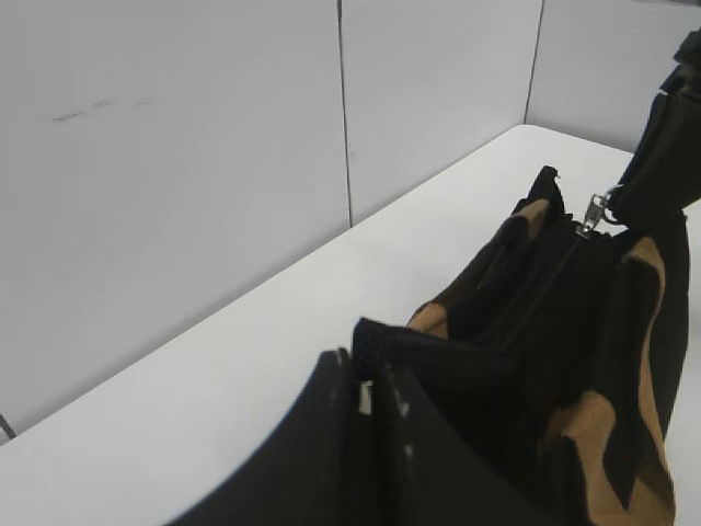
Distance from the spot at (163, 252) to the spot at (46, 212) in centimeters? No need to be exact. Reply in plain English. distance from the spot at (46, 212) to the spot at (163, 252) is roughly 11 centimetres
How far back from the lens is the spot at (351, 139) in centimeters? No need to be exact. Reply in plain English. Along the camera's viewing axis, the spot at (351, 139) is 59 centimetres out.
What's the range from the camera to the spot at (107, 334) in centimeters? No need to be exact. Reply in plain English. From the lens, the spot at (107, 334) is about 47 centimetres away.
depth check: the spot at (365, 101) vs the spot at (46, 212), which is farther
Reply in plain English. Of the pair the spot at (365, 101) and the spot at (46, 212), the one farther out is the spot at (365, 101).
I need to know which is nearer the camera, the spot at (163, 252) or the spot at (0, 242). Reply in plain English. In the comparison between the spot at (163, 252) and the spot at (0, 242), the closer to the camera is the spot at (0, 242).
